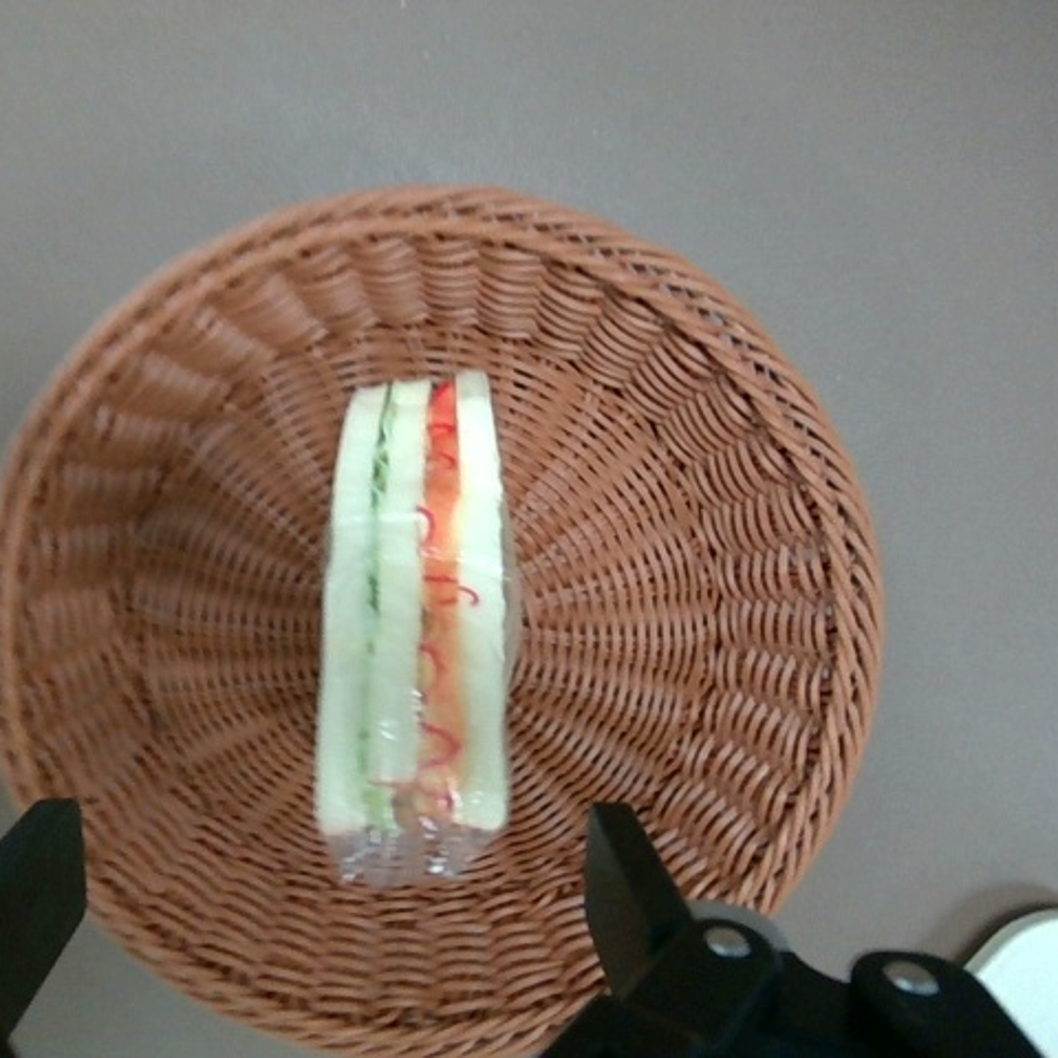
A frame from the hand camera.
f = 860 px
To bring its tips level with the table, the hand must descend 167 millimetres.
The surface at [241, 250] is 54 millimetres above the table.
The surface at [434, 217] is 57 millimetres above the table.
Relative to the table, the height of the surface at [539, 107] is 0 millimetres.
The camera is 321 millimetres above the table.
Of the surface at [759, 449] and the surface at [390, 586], the surface at [759, 449] is lower.
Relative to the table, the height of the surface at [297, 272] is 45 millimetres.
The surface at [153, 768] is 17 millimetres above the table.
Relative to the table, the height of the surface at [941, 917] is 0 millimetres.
